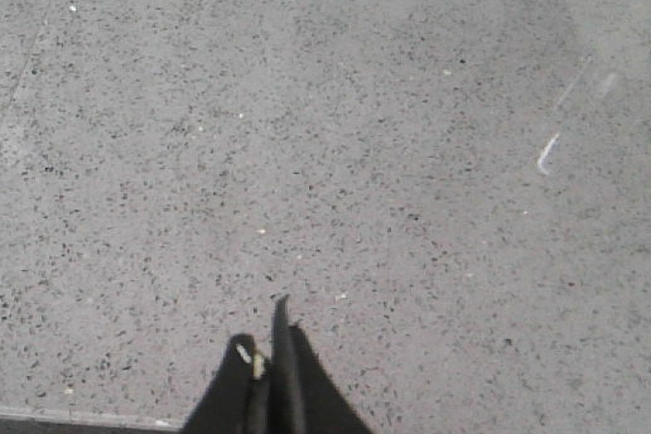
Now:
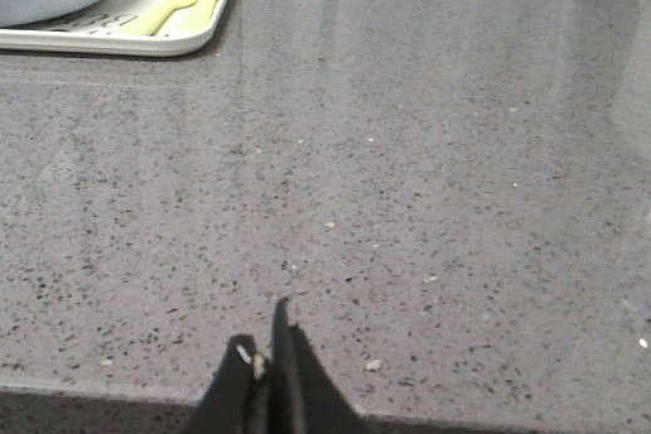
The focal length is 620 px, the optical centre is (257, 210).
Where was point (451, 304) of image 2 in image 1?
[353, 324]
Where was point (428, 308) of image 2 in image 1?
[335, 328]
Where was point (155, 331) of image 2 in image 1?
[107, 356]
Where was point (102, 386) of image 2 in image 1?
[67, 414]
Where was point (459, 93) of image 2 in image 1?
[400, 45]
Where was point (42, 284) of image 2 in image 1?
[4, 303]
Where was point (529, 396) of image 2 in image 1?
[399, 418]
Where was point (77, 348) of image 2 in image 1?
[42, 376]
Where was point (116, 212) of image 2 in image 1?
[65, 212]
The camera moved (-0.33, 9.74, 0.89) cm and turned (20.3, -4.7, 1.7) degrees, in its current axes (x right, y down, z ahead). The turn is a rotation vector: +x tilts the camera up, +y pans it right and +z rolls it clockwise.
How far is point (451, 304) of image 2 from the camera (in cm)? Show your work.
Same point in image 1: (353, 324)
Lens distortion: small
With the camera's turn undone = (353, 324) rotated by (-20.3, 4.7, -1.7) degrees = (432, 579)
Shift in y = 579 − 304 = 275 px
Pixels from centre = 579 − 210 = 369 px
Depth = (focal length × move down − pixels from centre × move ahead) ÷ shift = (620 × 9.74 − 369 × 0.89) ÷ 275 = (6038.8 − 328.41) ÷ 275 = 5710.39 ÷ 275 = 20.8 cm
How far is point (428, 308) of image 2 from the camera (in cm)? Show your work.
Same point in image 1: (335, 328)
Lens distortion: small
With the camera's turn undone = (335, 328) rotated by (-20.3, 4.7, -1.7) degrees = (411, 584)
Shift in y = 584 − 308 = 276 px
Pixels from centre = 584 − 210 = 374 px
Depth = (focal length × move down − pixels from centre × move ahead) ÷ shift = (620 × 9.74 − 374 × 0.89) ÷ 276 = (6038.8 − 332.86) ÷ 276 = 5705.94 ÷ 276 = 20.7 cm
